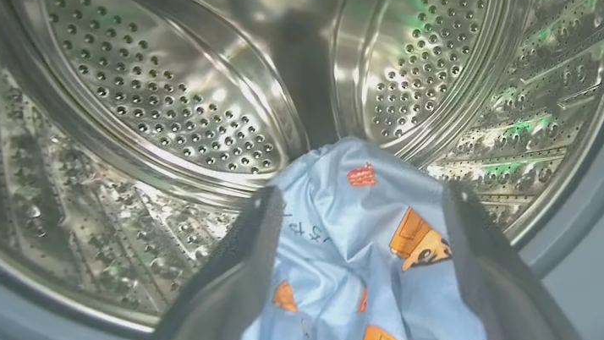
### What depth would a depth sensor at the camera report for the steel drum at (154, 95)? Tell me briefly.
462 mm.

